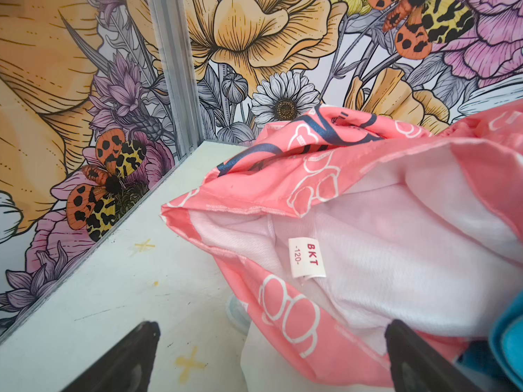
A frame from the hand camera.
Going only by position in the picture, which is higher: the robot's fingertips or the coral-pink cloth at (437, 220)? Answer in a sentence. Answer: The coral-pink cloth at (437, 220) is higher in the picture.
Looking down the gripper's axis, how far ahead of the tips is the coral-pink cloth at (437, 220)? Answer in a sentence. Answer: The forward offset of the coral-pink cloth at (437, 220) from the gripper's fingertips along the gripper's axis is 5.2 centimeters.
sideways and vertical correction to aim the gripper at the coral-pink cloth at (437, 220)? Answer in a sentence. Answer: The alignment correction needed for the coral-pink cloth at (437, 220) in the gripper frame is 9.5 centimeters right and 1.9 centimeters up.
